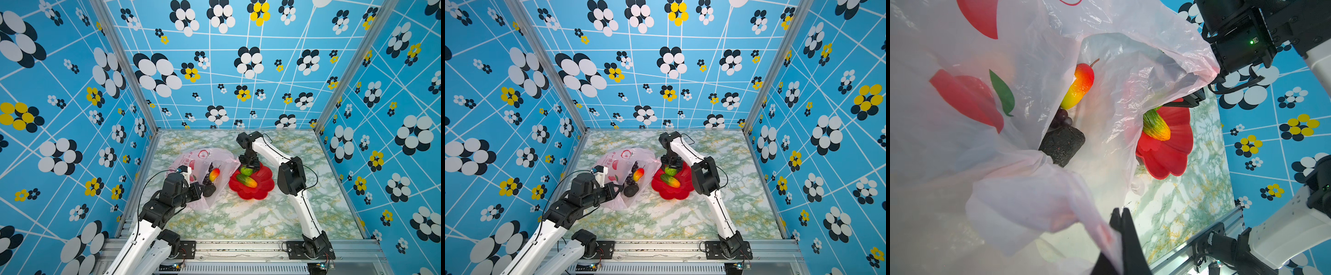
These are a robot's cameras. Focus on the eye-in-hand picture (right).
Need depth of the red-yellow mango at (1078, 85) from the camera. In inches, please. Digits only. 9.6
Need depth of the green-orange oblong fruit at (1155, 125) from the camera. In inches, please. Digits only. 13.7
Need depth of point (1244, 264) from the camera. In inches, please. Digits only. 14.9
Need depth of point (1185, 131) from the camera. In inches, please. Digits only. 16.9
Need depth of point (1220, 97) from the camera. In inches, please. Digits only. 30.4
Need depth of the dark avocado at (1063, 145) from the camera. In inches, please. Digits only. 8.2
